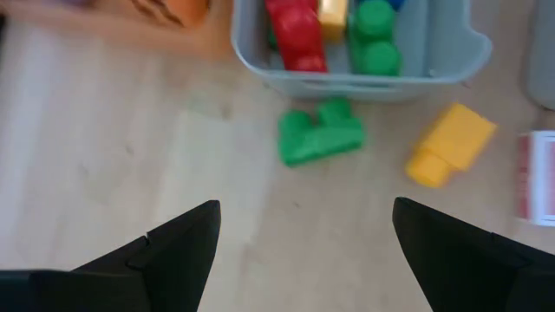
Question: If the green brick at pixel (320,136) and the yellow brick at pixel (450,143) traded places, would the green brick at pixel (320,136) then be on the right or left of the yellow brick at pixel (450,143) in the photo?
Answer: right

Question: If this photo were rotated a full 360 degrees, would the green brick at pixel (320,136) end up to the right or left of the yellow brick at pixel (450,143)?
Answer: left

